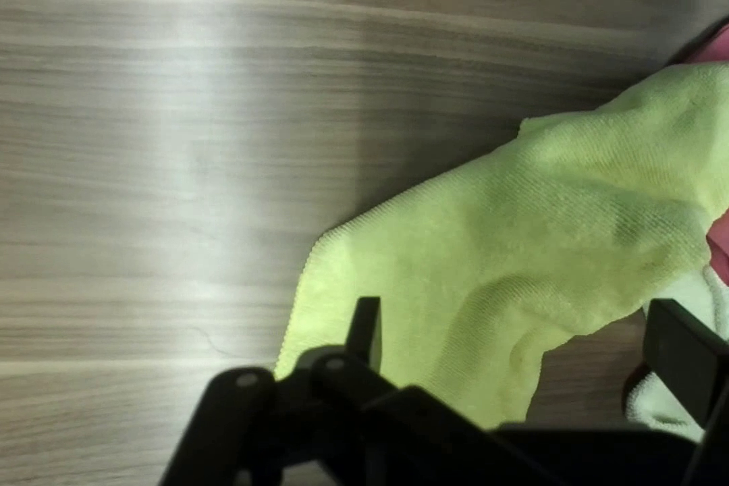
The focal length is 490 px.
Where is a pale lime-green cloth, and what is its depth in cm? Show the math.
Position in the image: (529, 245)
Endpoints: (518, 135), (620, 317)
Size in pixels = sqrt((620 - 518)**2 + (317 - 135)**2) = 209 px
Physical size ~ 10.0 cm
Depth = focal length * physical size / size in pixels = 490 * 10.0 / 209 = 23.4 cm
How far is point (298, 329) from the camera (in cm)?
25.6
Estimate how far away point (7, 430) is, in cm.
25.1
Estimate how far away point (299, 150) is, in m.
0.241
